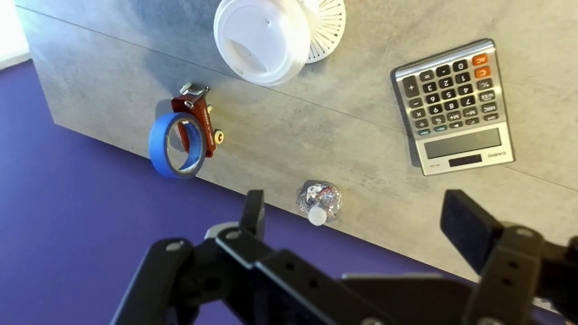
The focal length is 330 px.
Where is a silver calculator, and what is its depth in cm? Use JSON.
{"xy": [446, 85], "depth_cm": 37.0}
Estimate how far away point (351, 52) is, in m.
0.394
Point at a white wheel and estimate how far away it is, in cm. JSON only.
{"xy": [219, 136], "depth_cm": 52.9}
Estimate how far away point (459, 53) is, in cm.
35.2
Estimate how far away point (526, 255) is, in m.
0.096
